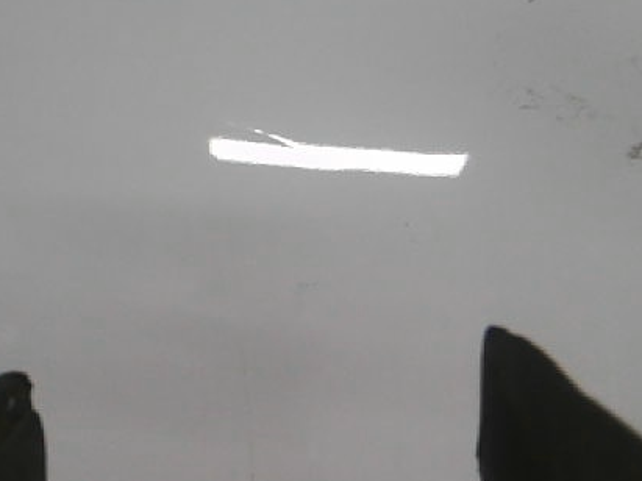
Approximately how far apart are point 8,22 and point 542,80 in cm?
24.6

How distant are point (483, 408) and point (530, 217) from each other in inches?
10.00

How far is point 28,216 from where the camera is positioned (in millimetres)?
346

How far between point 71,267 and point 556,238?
22.3cm

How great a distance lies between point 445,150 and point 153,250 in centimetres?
14.1

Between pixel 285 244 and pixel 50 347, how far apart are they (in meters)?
0.119

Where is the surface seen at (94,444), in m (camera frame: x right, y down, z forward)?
(-0.105, 0.094, 0.354)

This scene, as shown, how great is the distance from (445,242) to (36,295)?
0.190 m

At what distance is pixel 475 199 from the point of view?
35.9cm

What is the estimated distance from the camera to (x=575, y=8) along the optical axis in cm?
36.0

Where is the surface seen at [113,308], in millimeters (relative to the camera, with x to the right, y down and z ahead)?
(-96, 31, 350)

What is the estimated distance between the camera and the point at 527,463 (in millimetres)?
103

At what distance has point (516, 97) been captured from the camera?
0.359 meters

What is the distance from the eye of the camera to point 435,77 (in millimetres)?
355

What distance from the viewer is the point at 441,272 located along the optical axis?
35.9cm

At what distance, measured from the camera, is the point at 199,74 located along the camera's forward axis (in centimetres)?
34.7

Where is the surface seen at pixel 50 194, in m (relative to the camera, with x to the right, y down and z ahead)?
(-0.125, -0.021, 0.346)

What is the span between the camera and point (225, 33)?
34.7 cm
